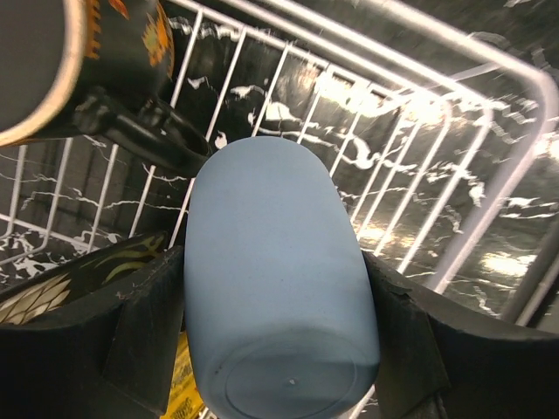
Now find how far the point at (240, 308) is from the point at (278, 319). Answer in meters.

approximately 0.011 meters

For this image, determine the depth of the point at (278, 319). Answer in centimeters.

approximately 8.8 centimeters

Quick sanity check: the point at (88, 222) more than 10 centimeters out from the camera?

yes

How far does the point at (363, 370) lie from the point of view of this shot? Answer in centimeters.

approximately 9.8 centimeters

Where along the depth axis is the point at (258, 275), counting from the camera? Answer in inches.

approximately 3.8 inches

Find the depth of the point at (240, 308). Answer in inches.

approximately 3.6 inches

